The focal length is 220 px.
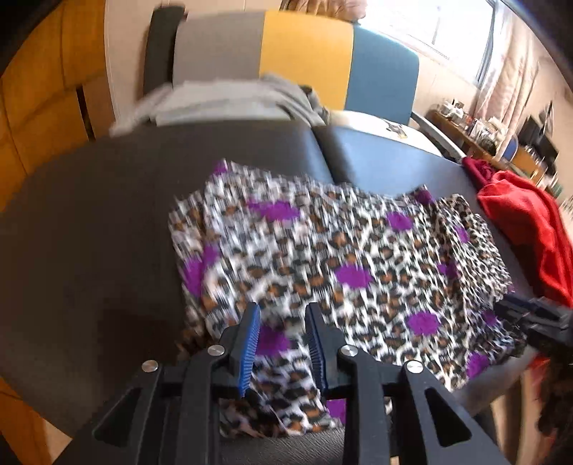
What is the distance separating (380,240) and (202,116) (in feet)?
1.942

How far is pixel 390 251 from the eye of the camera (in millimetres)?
188

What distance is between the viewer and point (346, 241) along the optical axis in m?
0.184

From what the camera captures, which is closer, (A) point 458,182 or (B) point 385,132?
(A) point 458,182

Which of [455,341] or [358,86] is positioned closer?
[455,341]

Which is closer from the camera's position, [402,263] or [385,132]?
[402,263]

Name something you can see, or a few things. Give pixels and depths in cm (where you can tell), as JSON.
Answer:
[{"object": "leopard garment", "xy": [332, 264], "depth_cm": 16.9}, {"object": "dark desk", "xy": [89, 222]}]

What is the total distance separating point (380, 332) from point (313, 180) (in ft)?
0.647

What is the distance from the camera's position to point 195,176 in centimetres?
25.1

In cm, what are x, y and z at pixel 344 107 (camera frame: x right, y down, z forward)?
(26.7, -60.3, 77.6)

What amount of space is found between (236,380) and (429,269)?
0.201 metres

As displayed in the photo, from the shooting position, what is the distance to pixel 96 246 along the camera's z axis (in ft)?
0.571

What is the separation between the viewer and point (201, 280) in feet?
0.486

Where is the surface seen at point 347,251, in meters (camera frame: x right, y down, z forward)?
(0.055, 0.002, 0.178)

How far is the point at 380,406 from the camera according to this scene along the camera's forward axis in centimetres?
4.8

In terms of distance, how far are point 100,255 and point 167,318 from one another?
0.108 metres

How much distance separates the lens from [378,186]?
0.932 feet

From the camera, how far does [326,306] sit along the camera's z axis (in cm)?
15.1
